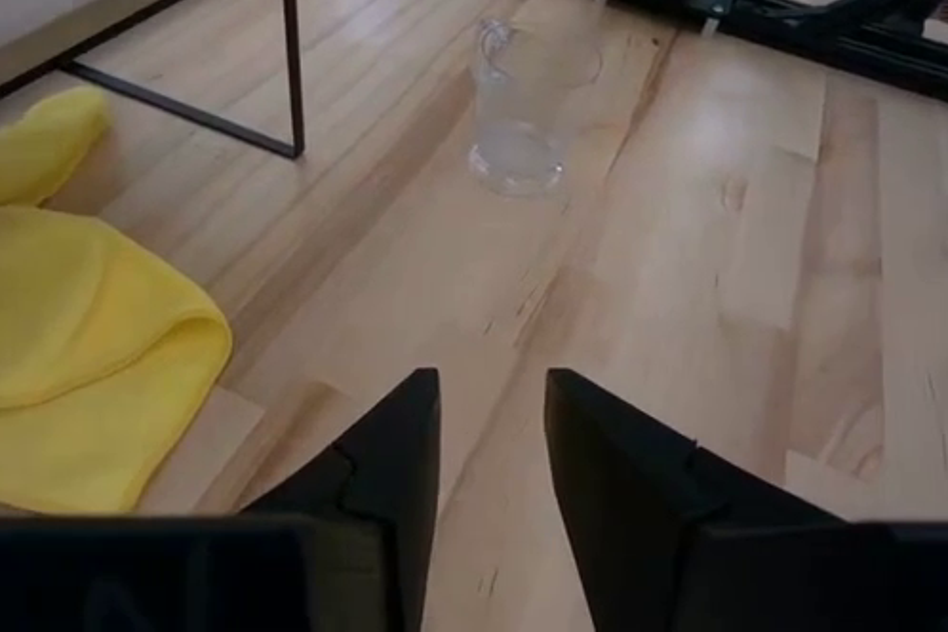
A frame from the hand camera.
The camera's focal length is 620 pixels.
- In gripper-forward terms, how far away is the crumpled yellow cloth seen at column 2, row 330 from the tips? No need to be exact.
- Something like 15 centimeters.
- left or right of the gripper, the crumpled yellow cloth seen at column 2, row 330?
- Left, that's it.
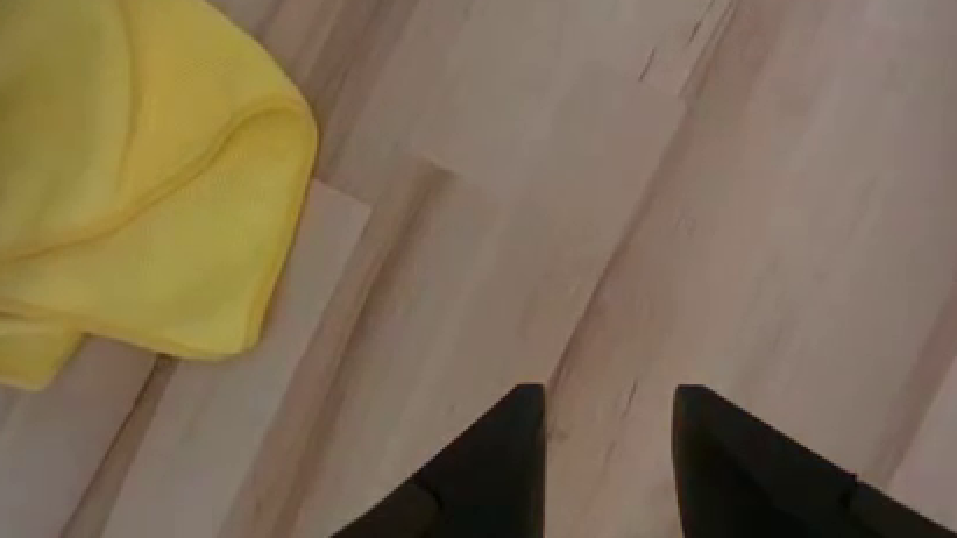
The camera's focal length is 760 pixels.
- In gripper-forward terms, how far away is the yellow cloth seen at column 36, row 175 from the tips? No need to be exact.
- Something like 18 centimeters.
- left or right of the gripper, the yellow cloth?
- Left, that's it.
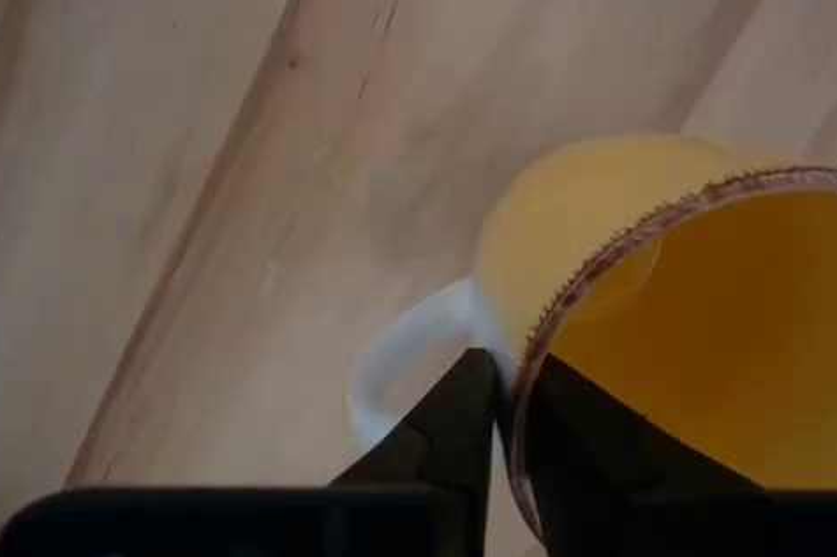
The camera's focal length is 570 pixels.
- In gripper-forward terms, how far away is the white handle seen at column 393, row 349 from the tips? No need to be exact.
- Something like 9 centimeters.
- left or right of the gripper, the white handle seen at column 393, row 349?
- Left, that's it.
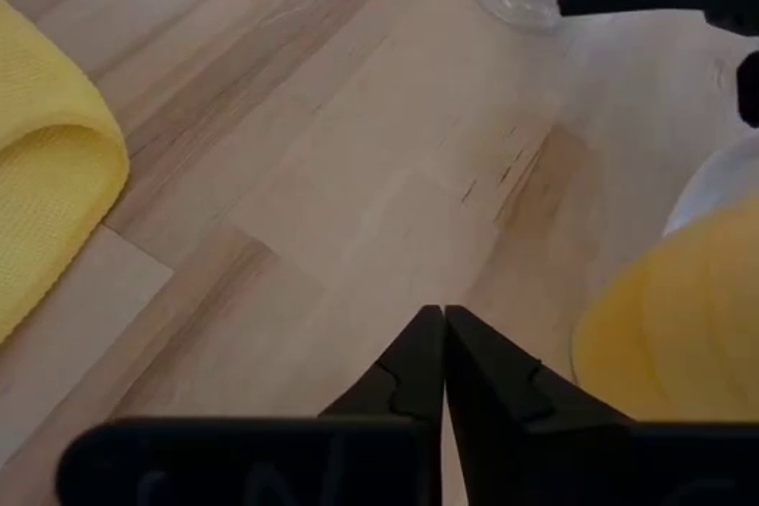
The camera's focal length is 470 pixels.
- In gripper-forward terms, how far away is the yellow cloth seen at column 9, row 176 from the tips? No need to be exact.
- Something like 4 centimeters.
- left or right of the gripper, the yellow cloth seen at column 9, row 176?
- Left, that's it.
